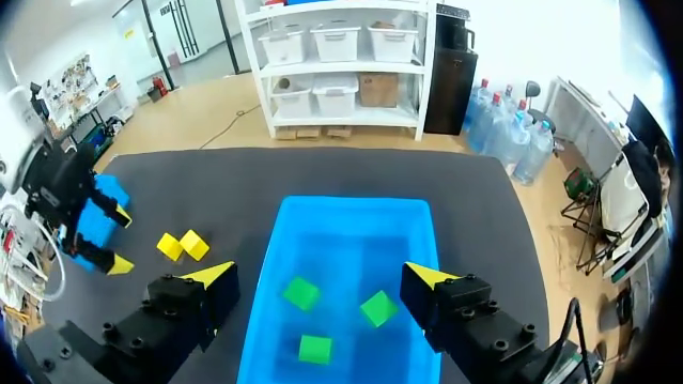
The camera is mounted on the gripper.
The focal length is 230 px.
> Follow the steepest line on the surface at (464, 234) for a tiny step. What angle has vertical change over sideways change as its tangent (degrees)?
0
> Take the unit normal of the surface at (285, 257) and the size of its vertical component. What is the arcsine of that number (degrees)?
2
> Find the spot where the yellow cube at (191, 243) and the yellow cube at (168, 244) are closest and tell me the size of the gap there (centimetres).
1.2
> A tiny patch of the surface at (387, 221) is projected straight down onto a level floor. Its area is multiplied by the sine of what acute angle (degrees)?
0
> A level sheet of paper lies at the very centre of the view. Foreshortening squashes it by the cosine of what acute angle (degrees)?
40
